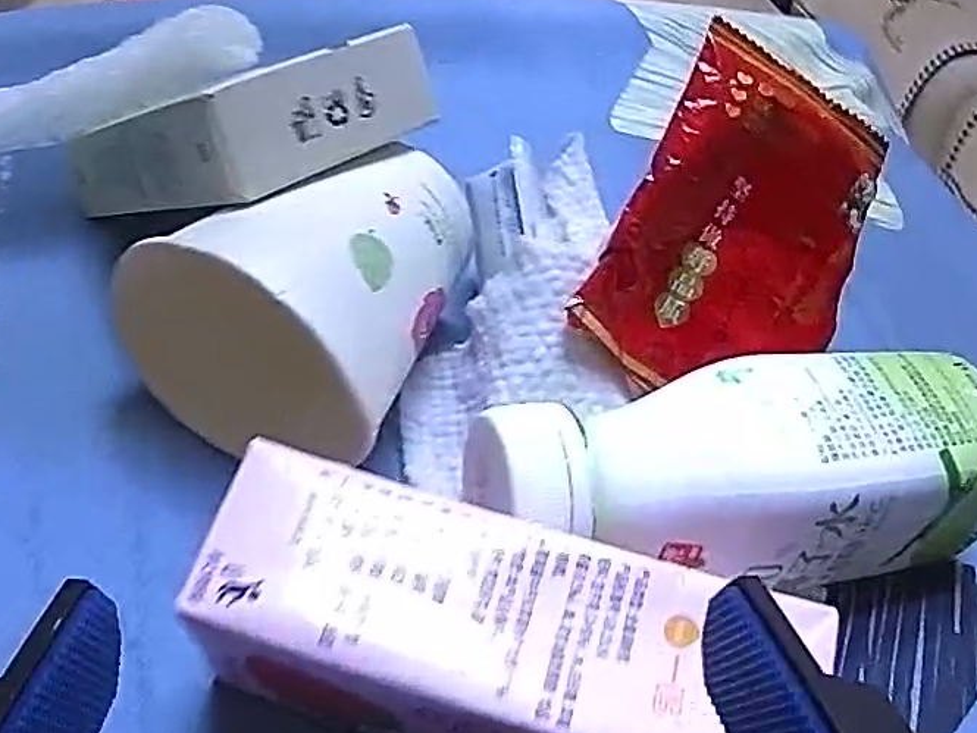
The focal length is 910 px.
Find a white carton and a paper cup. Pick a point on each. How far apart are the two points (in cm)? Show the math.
White carton: at (274, 125), depth ≈ 22.3 cm
Paper cup: at (281, 318), depth ≈ 20.3 cm
Offset in the image plane ≈ 5.1 cm
Depth offset = 22.3 - 20.3 = 2.0 cm
Straight-line distance = sqrt(offset in the image plane^2 + depth offset^2) = sqrt(5.1^2 + 2.0^2) = 5.5 cm
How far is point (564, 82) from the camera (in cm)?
40.0
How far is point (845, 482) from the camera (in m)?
0.181
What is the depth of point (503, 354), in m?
0.230
